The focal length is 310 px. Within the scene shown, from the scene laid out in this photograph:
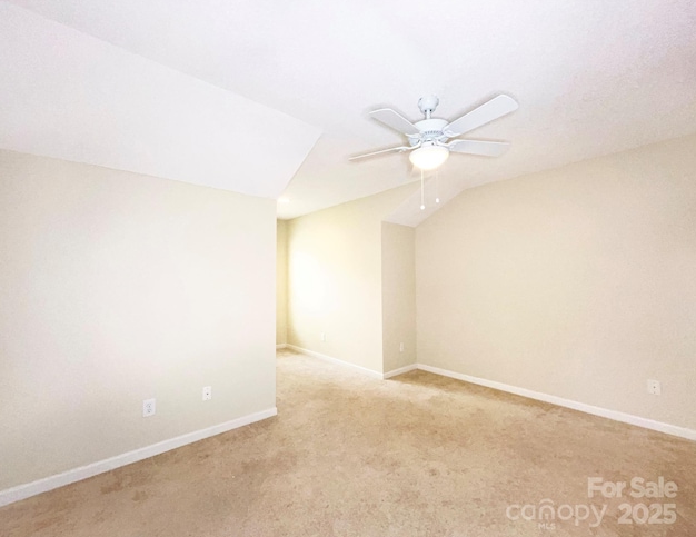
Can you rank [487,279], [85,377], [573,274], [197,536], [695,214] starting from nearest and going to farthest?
[197,536]
[85,377]
[695,214]
[573,274]
[487,279]

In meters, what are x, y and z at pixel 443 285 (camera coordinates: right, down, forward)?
(1.33, 0.23, 4.37)

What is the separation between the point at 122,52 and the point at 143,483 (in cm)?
258

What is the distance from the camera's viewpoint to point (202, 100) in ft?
6.55

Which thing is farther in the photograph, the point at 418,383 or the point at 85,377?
the point at 418,383

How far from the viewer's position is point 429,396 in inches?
141

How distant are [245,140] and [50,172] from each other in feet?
4.17

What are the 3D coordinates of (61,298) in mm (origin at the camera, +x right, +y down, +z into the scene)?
(-1901, 199, 2063)

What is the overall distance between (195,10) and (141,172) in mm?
1441

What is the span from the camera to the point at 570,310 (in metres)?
3.26

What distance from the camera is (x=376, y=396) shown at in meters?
3.58

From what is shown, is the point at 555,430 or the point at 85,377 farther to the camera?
the point at 555,430

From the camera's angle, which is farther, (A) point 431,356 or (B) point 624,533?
(A) point 431,356

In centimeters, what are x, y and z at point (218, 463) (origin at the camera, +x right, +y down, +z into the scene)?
(-95, 143, 229)

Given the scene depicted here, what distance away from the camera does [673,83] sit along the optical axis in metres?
1.94

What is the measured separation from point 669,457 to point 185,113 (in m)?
4.25

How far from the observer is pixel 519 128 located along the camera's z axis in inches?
98.0

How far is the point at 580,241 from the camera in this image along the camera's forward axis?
10.5 ft

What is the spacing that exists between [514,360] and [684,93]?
2756 millimetres

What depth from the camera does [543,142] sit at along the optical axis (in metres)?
2.76

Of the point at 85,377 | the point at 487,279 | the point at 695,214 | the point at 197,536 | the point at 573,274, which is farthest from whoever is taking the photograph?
the point at 487,279

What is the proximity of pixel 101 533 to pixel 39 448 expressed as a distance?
77 centimetres

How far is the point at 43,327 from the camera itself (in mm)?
1999
